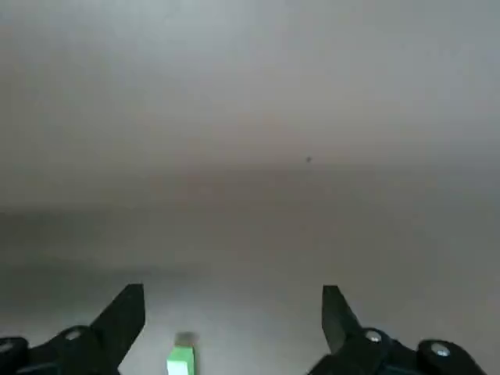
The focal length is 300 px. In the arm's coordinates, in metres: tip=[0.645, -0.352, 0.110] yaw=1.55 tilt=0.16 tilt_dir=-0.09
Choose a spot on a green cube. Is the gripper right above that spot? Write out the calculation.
Green cube: at (180, 362)
Going straight down, the gripper lands at: (245, 211)
Offset right in the picture ≈ -0.064 m
Offset up in the picture ≈ -0.148 m
Picture right, in the arm's axes = (cos(yaw), sin(yaw)) = (cos(1.55), sin(1.55)) = (0.021, 1.000)
Picture up, in the arm's axes = (-sin(yaw), cos(yaw)) = (-1.000, 0.021)
Move = offset right * picture right + offset up * picture up = -0.064 * (0.021, 1.000) + (-0.148) * (-1.000, 0.021) = (0.147, -0.067) m
Target = tip + move = (0.645, -0.352) + (0.147, -0.067) = (0.792, -0.419) m
Distance to move = sqrt(0.147^2 + (-0.067)^2) = 0.162 m
Lined up (within 0.02 m)? 0.162 >= 0.02, so no
